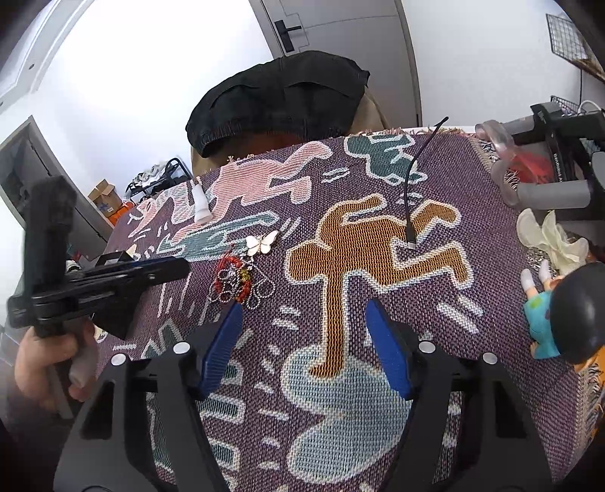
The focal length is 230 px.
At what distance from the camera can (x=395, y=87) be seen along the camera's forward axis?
1236mm

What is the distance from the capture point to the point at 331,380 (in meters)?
0.150

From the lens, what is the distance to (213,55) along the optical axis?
1078mm

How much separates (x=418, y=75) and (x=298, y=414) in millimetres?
1737

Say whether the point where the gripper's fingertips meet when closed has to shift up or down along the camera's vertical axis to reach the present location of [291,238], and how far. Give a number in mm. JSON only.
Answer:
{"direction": "up", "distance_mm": 41}

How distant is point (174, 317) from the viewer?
23.4cm

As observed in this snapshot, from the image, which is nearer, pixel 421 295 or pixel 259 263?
pixel 421 295

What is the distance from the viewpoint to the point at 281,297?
213mm

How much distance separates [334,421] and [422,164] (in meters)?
0.302

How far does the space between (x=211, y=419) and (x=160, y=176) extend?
6.423ft

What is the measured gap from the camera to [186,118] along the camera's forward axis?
56.28 inches

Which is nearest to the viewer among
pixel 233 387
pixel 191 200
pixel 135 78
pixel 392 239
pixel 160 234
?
pixel 233 387

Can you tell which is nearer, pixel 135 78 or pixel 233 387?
pixel 233 387

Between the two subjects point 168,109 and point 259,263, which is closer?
point 259,263

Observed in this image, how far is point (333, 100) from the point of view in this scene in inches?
17.51

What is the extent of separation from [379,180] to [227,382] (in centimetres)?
27.4

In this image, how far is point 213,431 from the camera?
13.9 cm

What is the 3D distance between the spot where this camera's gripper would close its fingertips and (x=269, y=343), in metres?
0.081

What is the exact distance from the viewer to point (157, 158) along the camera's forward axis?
5.485 ft

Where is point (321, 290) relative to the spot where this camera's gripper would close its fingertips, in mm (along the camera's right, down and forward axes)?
(15, 6, 73)

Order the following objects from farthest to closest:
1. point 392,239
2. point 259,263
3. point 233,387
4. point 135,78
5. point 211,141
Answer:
point 135,78
point 211,141
point 259,263
point 392,239
point 233,387

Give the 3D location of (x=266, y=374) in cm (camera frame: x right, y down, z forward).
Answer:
(-3.0, 10.8, 16.7)

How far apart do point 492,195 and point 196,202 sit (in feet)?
1.466

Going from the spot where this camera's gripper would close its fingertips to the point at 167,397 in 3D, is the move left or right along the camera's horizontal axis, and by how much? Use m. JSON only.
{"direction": "left", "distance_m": 0.042}

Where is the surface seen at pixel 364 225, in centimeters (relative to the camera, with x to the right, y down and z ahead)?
(6.3, -1.7, 23.5)

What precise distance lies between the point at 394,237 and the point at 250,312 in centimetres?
15.6

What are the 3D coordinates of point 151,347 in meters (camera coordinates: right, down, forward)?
(-0.182, 0.125, 0.214)
